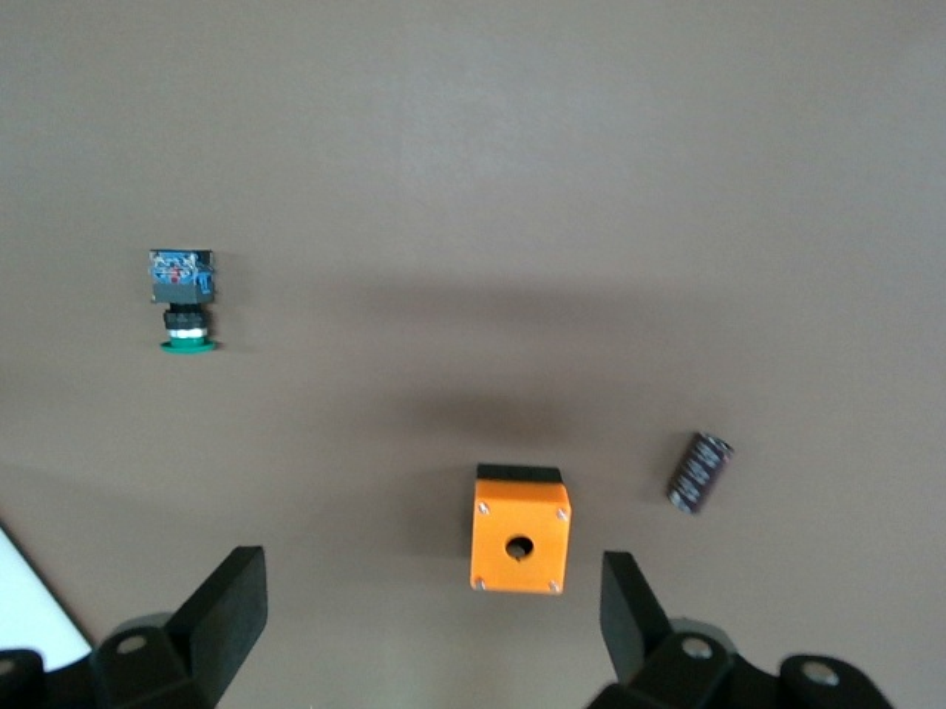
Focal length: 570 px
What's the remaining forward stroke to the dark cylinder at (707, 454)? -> ~29.1cm
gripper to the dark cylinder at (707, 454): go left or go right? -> Right
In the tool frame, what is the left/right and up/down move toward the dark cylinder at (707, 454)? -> Right 20.0cm, down 5.3cm
